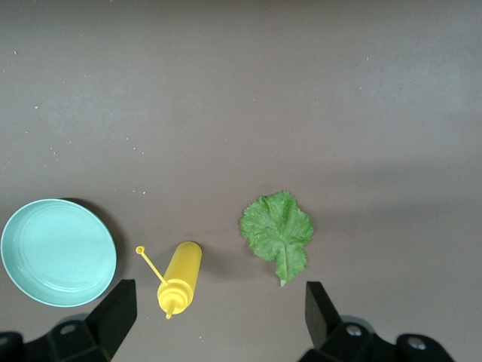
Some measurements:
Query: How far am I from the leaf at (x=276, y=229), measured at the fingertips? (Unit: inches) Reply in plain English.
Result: The leaf at (x=276, y=229) lies roughly 13.6 inches from the fingertips.
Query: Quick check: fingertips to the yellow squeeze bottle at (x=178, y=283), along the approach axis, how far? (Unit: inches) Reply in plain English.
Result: Only counting the approach direction, the yellow squeeze bottle at (x=178, y=283) is forward of the fingertip plane by 8.3 inches.
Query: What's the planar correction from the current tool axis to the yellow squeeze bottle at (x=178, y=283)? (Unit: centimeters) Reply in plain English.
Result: To line the gripper up with the yellow squeeze bottle at (x=178, y=283) in its own frame, it should move 7.3 centimeters to the left and 9.8 centimeters down.
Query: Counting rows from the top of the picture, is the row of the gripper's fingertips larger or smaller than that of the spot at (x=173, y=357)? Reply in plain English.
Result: The row number is smaller for the gripper's fingertips.
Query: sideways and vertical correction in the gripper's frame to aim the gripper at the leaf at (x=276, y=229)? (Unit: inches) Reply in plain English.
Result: The sideways and vertical offset from the gripper's axis to the leaf at (x=276, y=229) is 2.8 inches to the right and 2.4 inches down.
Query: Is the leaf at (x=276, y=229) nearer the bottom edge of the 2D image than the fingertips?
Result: No.
